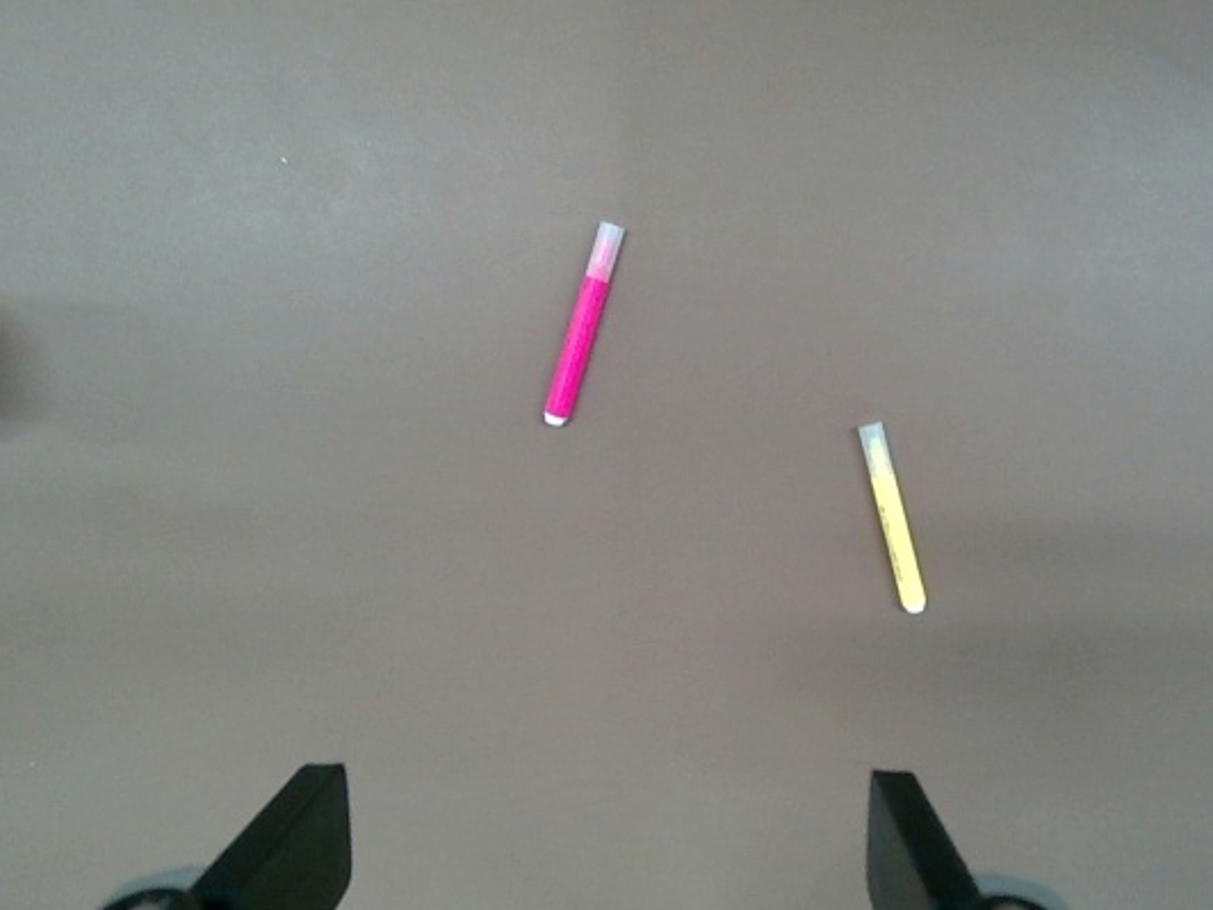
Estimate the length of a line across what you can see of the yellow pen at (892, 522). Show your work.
Real span ≈ 13.4 cm
Edge pixels: (868, 425), (915, 613)
Apparent span = √((915 − 868)² + (613 − 425)²) = 194 px
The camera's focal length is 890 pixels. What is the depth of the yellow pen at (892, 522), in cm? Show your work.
Depth = focal length × real span ÷ apparent span = 890 × 13.4 ÷ 194 = 61.5 cm
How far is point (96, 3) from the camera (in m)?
0.55
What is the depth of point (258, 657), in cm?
61.7
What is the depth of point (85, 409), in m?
0.59
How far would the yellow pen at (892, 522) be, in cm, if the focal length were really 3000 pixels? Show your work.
Depth = focal length × real span ÷ apparent span = 3000 × 13.4 ÷ 194 = 207.2 cm
